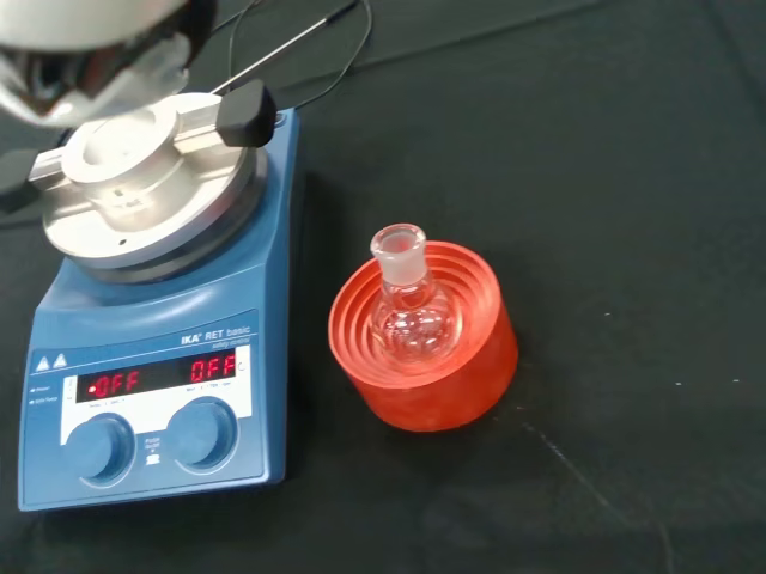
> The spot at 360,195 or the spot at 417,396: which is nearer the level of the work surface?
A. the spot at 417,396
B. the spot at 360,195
B
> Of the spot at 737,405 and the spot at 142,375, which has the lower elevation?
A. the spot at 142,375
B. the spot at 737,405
B
